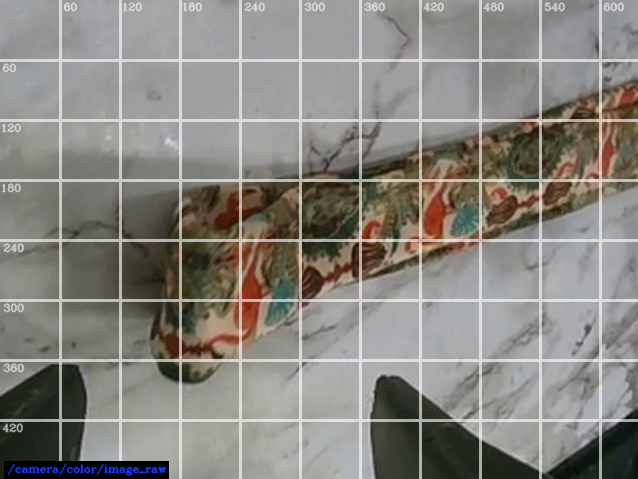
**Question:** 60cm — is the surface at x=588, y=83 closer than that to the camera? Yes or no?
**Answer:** yes

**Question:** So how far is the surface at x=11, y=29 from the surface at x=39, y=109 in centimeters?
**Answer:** The surface at x=11, y=29 and the surface at x=39, y=109 are 1.8cm apart.

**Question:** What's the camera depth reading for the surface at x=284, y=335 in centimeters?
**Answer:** The z-distance from the camera to the surface at x=284, y=335 is 25.4cm.

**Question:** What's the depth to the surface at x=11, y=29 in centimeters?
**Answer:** From the viewpoint of this photo, the surface at x=11, y=29 is 16.0cm away.

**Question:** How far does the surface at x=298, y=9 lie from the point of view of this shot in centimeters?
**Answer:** The camera is separated from the surface at x=298, y=9 by 21.4cm.

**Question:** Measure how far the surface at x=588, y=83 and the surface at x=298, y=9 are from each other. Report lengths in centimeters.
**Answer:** A straight line from the surface at x=588, y=83 to the surface at x=298, y=9 would be 17.2cm long.

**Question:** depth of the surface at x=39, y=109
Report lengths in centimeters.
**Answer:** The distance between the lens and the surface at x=39, y=109 is 17.0cm.

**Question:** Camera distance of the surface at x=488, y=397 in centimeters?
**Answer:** The camera sees the surface at x=488, y=397 at a depth of 37.4cm.

